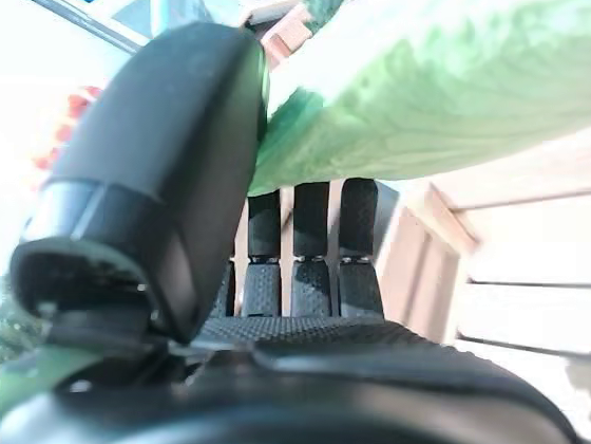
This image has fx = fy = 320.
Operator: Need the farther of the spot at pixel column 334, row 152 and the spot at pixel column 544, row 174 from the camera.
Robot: spot at pixel column 544, row 174
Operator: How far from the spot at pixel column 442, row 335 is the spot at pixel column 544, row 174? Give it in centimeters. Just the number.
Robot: 20.5
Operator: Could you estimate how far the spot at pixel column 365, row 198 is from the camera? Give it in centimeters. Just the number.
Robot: 12.9
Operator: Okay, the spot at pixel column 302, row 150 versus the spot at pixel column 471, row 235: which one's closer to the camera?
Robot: spot at pixel column 302, row 150
